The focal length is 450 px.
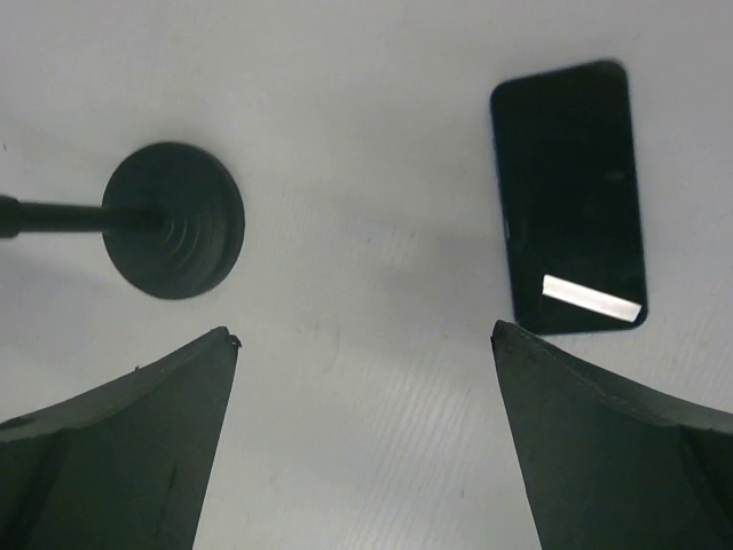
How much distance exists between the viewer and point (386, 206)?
0.279 m

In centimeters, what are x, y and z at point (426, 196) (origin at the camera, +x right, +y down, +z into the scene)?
(3.6, -5.2, 27.2)

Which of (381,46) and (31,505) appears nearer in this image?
(31,505)

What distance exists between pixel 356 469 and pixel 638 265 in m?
0.213

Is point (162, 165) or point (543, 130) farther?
point (162, 165)

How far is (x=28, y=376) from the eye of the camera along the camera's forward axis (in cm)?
37.8

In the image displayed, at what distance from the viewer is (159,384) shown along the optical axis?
9.6 cm

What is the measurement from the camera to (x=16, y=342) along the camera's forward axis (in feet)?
1.241

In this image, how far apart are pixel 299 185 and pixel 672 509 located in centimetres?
26.5

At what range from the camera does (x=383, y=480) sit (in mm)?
296

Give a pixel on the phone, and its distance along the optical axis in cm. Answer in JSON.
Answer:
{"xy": [569, 195], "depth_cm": 24.5}

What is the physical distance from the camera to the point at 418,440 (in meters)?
0.286

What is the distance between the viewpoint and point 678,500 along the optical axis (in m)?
0.062

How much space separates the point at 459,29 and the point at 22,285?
0.391m

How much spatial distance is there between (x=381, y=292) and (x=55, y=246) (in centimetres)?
27.3

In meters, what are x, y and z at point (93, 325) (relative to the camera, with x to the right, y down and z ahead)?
(-0.219, 0.036, 0.353)

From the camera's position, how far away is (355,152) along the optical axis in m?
0.282

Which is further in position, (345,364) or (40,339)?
(40,339)
